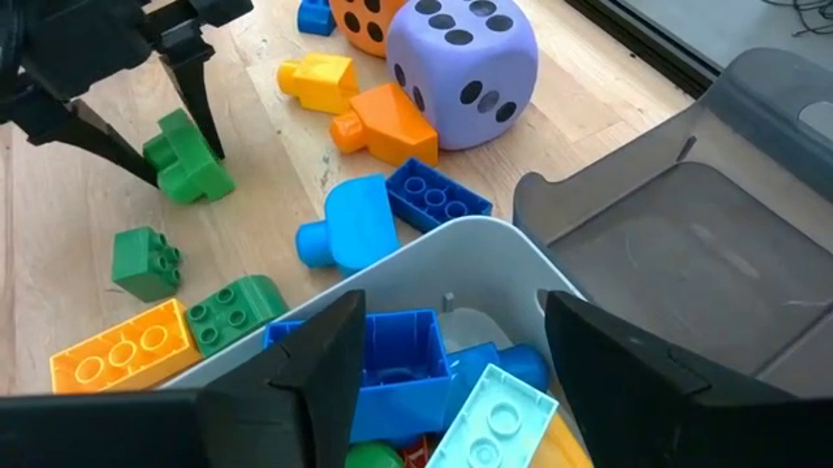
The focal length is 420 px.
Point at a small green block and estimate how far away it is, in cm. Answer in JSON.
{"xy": [143, 258], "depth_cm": 23.2}
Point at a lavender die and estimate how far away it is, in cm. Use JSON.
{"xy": [464, 65], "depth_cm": 24.5}
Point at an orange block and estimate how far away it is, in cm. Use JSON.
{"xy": [384, 128], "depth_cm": 27.7}
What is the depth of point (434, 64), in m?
0.247
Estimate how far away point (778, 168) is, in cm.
26.0
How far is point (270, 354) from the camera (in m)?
0.071
